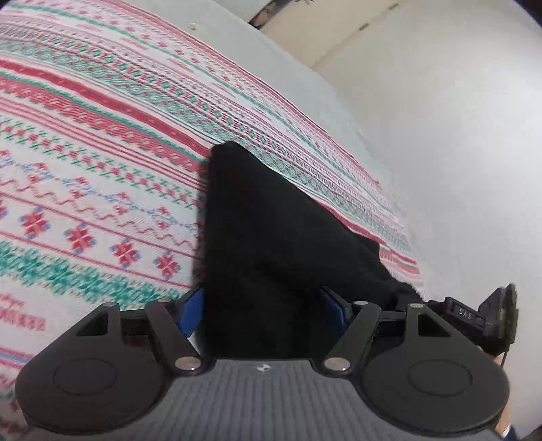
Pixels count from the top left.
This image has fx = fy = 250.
Looking at this photo, what's the depth of pixel x=64, y=134, in feet?
=> 0.3 ft
dist pixel x=89, y=53 to pixel x=64, y=134, in feet?
=> 0.3 ft
How far apart are pixel x=389, y=115 and pixel x=297, y=53 in real space, point to point, in feet?
=> 3.6 ft
Depth order question: does pixel x=419, y=41 come after pixel x=151, y=33 going away from the camera? Return a boolean.
=> true
Distance of pixel x=381, y=40 from the lens, in feet?
=> 6.1 ft
Is pixel x=89, y=53 at less than 0.2 ft from the camera? Return a boolean.
=> false
the camera and pixel x=389, y=115 more than 10 ft apart? Return a boolean.
=> false
What's the distance from my viewpoint to pixel x=297, y=53, in feet?
=> 6.6 ft
